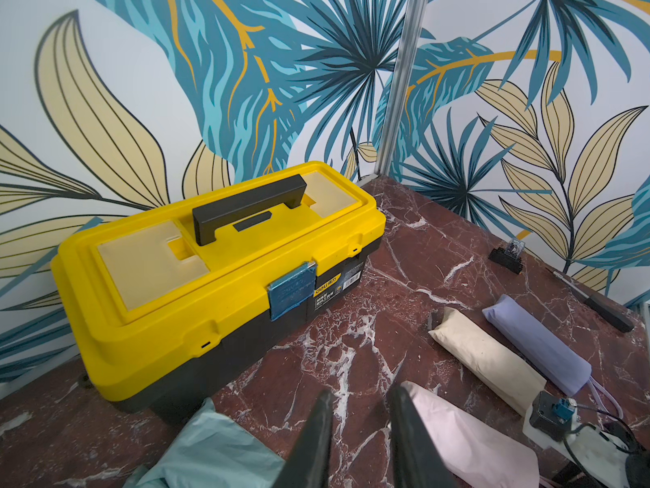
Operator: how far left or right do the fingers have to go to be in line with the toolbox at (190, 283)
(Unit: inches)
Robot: 6.4 inches left
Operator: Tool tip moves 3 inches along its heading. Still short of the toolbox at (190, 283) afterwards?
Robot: yep
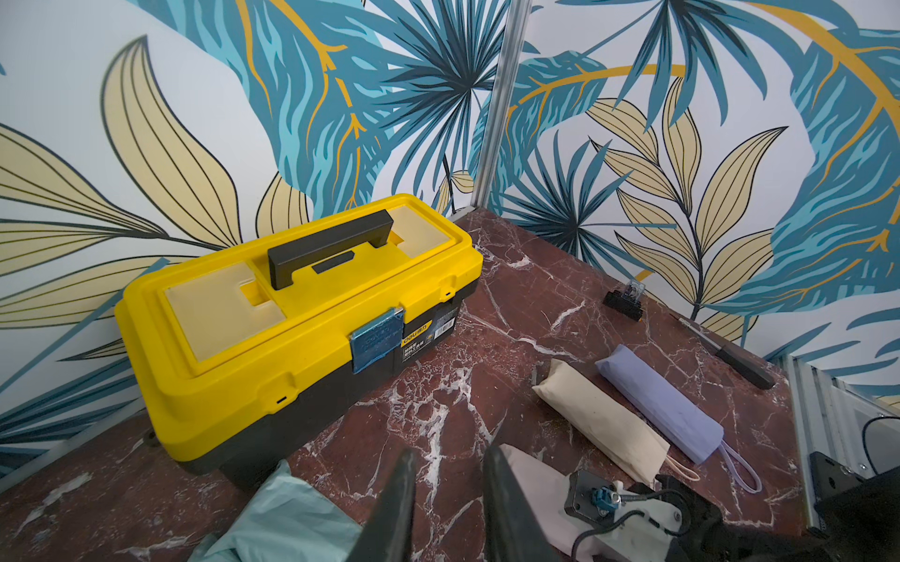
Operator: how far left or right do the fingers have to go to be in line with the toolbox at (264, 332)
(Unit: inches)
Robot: 6.2 inches left
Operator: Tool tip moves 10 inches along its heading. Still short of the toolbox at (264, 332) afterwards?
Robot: nope
